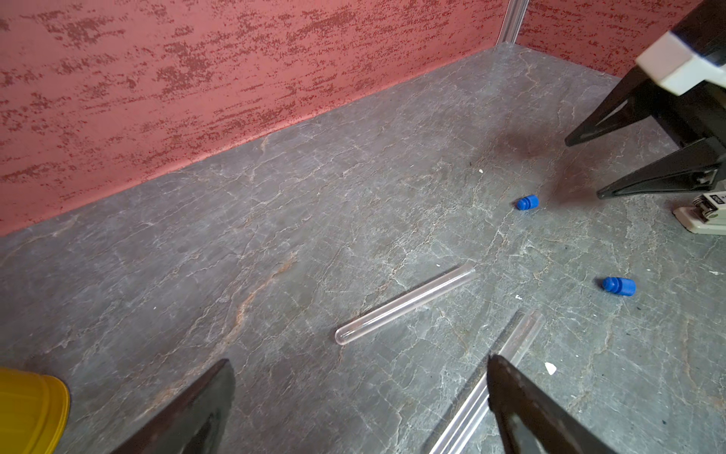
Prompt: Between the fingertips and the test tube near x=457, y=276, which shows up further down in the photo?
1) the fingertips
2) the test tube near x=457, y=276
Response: 1)

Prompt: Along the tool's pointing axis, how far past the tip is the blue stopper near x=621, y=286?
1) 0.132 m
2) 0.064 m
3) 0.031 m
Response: 1)

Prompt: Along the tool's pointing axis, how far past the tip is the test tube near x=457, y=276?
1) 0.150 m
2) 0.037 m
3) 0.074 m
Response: 1)

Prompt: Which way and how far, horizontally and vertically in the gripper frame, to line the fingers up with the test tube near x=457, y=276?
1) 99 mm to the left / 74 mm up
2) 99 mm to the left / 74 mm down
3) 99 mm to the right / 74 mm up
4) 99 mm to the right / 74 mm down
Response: 4)

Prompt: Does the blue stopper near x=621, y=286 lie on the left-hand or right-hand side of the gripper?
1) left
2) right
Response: 2)

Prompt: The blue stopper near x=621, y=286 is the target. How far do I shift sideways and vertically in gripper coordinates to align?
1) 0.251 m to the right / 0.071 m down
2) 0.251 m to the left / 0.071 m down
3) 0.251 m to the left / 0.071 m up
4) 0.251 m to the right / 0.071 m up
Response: 1)

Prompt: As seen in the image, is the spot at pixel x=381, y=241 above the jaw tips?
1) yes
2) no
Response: 1)

